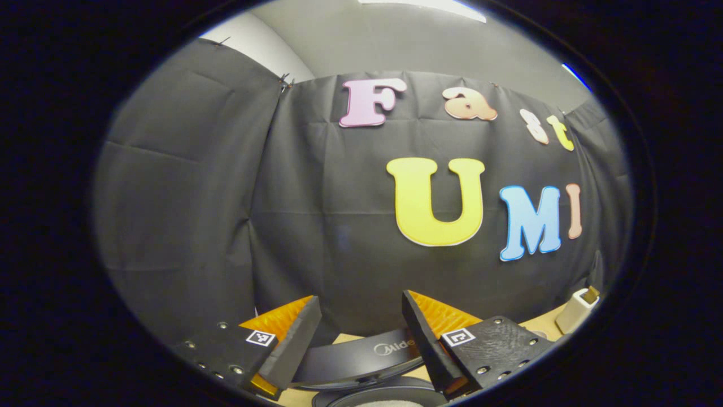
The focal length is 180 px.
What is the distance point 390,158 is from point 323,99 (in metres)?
0.52

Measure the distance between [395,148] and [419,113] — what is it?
0.789 feet

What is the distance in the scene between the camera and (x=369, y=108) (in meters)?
0.69

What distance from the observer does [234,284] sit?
506mm

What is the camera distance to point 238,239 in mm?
579

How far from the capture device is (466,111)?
0.61 meters

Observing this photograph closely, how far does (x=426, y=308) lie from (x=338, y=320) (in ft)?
2.04

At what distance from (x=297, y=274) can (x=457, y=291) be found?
0.59m

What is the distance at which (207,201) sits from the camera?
18.72 inches

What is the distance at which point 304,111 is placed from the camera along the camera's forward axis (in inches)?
29.71

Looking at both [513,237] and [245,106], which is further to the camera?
[245,106]

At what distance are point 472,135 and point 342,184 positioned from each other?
57.9 cm

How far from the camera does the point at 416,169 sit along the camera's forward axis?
59.4 centimetres

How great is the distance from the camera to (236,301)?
0.49 meters

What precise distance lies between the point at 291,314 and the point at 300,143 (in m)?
0.75

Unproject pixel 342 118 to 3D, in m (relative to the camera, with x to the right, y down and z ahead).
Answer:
(-0.080, -0.425, 0.705)

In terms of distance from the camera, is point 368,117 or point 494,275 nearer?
point 494,275

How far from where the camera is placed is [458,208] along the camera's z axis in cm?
54.7

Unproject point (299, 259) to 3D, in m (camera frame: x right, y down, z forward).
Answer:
(-0.225, 0.230, 0.608)

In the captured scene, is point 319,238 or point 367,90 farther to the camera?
point 367,90

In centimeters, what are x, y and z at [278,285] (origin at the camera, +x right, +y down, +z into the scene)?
(-32.8, 36.8, 60.5)
